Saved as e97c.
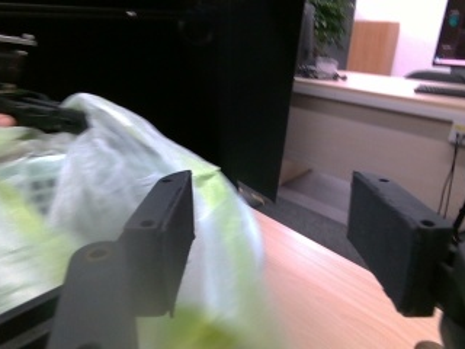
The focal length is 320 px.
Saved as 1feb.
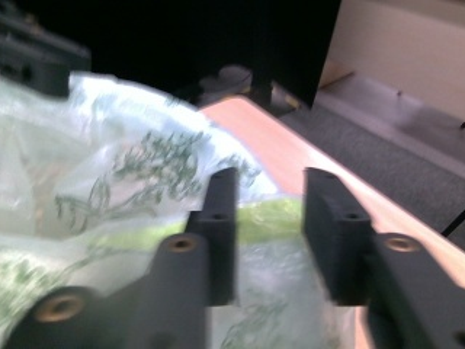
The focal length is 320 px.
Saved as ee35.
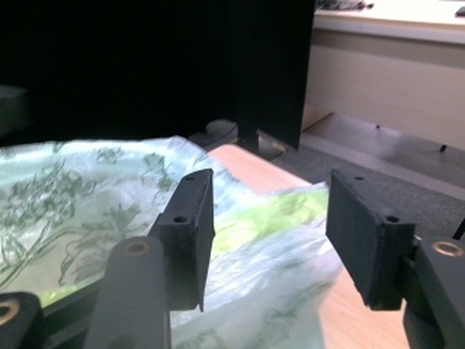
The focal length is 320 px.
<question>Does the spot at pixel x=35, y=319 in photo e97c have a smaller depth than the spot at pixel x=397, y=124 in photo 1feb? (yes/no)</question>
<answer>yes</answer>
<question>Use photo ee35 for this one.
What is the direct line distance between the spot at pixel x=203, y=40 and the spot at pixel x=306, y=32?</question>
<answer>55 cm</answer>
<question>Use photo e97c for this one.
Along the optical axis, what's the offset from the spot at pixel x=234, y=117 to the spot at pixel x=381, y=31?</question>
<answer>225 cm</answer>
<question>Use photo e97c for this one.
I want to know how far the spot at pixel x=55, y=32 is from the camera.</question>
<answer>114 cm</answer>
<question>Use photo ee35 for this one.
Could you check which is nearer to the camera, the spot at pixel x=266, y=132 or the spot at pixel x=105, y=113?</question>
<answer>the spot at pixel x=105, y=113</answer>
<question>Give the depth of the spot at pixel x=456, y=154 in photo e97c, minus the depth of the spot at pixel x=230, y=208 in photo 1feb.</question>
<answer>118 cm</answer>
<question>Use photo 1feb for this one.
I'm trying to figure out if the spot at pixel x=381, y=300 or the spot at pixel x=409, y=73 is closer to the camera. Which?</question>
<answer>the spot at pixel x=381, y=300</answer>
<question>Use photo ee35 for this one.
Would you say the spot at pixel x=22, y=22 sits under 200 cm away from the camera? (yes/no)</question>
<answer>yes</answer>
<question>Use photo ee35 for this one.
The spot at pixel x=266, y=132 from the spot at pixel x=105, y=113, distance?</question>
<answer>83 cm</answer>
